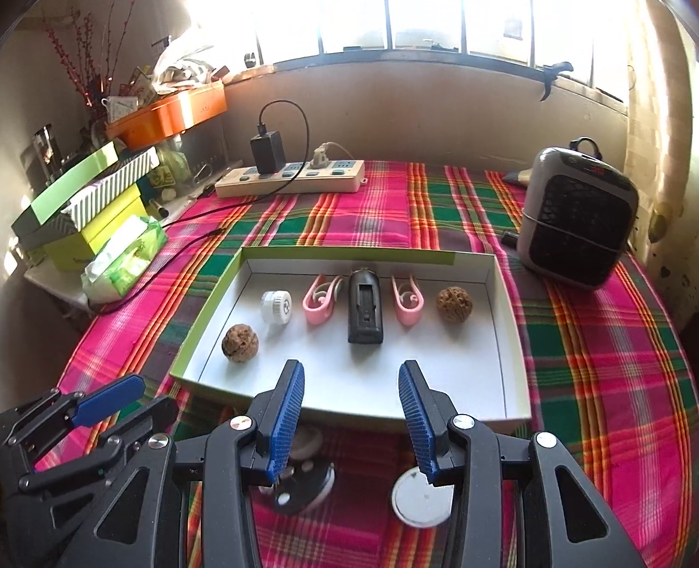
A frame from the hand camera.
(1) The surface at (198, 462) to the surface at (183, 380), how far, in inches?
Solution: 5.1 inches.
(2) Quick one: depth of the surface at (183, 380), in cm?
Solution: 16.7 centimeters.
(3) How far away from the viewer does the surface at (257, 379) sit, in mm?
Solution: 202 millimeters.
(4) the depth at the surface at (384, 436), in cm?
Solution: 16.5 centimeters.
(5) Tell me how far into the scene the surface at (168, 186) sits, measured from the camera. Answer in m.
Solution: 0.496 meters.
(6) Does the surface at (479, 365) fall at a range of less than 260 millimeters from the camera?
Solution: Yes.
